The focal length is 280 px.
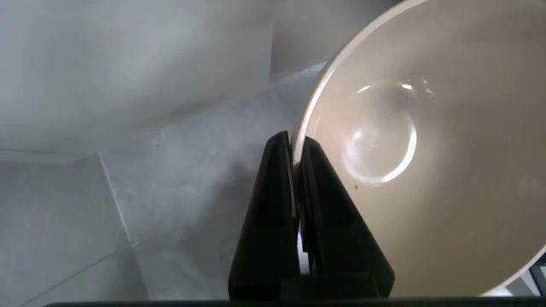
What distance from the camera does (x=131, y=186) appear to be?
0.663 meters

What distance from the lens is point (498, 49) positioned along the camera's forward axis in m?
0.133

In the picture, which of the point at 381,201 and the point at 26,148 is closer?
the point at 381,201

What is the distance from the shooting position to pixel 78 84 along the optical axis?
0.276m

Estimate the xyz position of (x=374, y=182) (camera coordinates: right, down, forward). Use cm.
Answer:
(6.4, 1.5, 17.6)

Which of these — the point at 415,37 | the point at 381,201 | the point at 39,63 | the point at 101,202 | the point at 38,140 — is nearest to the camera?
the point at 415,37

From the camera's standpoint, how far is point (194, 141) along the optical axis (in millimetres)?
673

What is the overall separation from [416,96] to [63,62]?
0.271m

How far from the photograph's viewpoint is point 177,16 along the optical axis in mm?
236

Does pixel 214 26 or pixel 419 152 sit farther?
pixel 214 26

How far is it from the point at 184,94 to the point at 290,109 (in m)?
0.318

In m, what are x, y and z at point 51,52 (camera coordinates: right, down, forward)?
(-0.171, -0.082, 0.214)

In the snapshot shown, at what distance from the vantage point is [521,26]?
122 mm

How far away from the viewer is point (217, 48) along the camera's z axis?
1.060ft

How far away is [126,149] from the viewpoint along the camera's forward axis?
66.3 centimetres

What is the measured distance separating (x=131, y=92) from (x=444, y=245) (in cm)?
35.4

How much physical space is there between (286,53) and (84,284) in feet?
1.802

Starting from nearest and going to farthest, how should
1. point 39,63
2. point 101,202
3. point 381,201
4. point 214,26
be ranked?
point 381,201
point 39,63
point 214,26
point 101,202

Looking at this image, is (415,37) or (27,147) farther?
(27,147)

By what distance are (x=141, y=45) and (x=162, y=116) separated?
24.2 cm

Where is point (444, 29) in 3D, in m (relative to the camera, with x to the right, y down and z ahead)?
(0.080, -0.060, 0.129)

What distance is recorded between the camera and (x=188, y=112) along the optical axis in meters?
0.533

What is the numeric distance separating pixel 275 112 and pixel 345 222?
622mm
